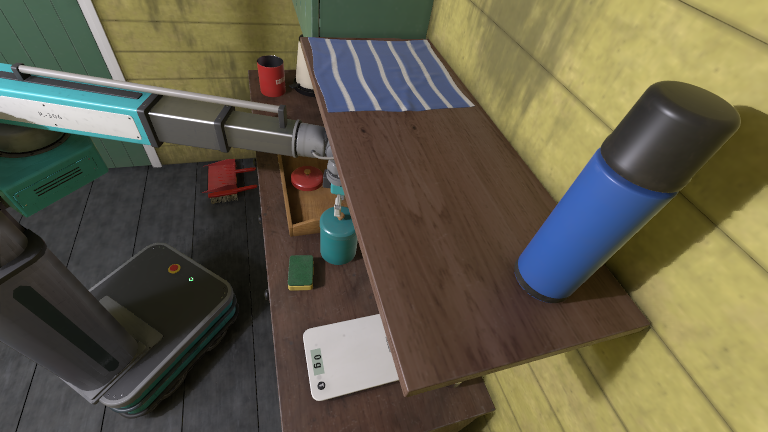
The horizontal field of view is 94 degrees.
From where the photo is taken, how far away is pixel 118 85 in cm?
72.5

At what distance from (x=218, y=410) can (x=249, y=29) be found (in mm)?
1809

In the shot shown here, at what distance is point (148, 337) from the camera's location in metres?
1.363

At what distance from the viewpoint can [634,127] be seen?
11.66 inches

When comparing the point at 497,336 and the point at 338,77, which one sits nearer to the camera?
the point at 497,336

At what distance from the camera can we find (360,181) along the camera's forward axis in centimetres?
55.2

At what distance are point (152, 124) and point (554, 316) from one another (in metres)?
0.820

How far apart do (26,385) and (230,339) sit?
2.502 feet

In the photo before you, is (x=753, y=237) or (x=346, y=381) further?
(x=346, y=381)

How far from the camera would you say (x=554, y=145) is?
1.889 ft

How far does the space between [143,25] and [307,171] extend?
4.232 ft

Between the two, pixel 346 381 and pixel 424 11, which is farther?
pixel 424 11

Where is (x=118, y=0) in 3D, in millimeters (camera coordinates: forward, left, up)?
(1635, 1203, 976)

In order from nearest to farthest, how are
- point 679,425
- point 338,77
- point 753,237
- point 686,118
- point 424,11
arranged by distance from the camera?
point 686,118, point 753,237, point 679,425, point 338,77, point 424,11

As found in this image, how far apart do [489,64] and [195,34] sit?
1721 mm

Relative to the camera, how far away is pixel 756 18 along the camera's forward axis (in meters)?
0.326

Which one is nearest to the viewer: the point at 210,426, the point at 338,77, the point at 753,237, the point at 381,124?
the point at 753,237

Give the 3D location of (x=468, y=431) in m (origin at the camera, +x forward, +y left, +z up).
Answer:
(1.011, -0.237, -0.604)

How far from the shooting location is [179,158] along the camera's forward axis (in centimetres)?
232.8

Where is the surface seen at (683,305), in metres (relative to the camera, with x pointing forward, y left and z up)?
(0.418, -0.347, -0.104)

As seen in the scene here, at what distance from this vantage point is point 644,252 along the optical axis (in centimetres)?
45.5

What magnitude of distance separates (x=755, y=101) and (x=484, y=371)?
365 mm

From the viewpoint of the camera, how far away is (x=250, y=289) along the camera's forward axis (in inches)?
73.33
